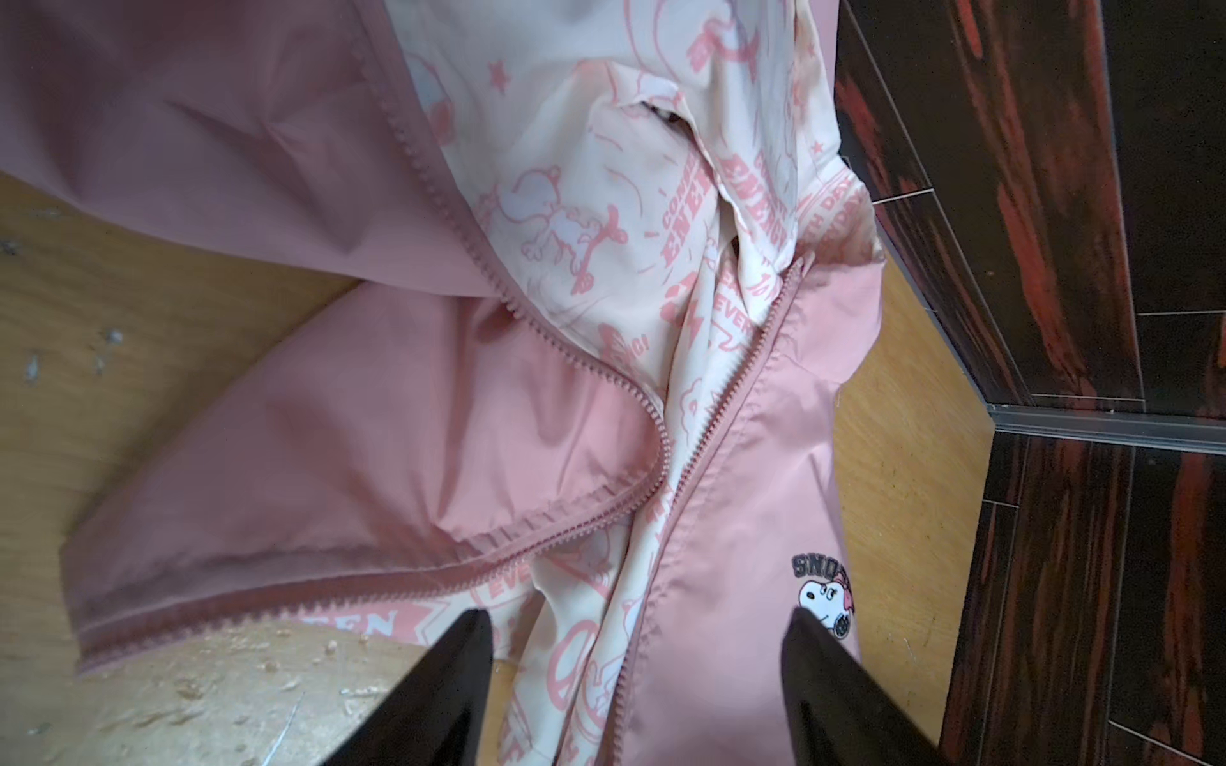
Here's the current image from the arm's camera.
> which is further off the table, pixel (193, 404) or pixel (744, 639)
pixel (744, 639)
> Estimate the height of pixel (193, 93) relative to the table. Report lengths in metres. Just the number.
0.036
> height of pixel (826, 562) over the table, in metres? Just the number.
0.062
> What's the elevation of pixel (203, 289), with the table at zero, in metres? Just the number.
0.000
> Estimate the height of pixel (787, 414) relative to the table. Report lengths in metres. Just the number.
0.055
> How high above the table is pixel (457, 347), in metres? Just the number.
0.022
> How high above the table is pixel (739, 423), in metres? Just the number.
0.049
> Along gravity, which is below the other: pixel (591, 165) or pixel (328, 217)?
pixel (328, 217)
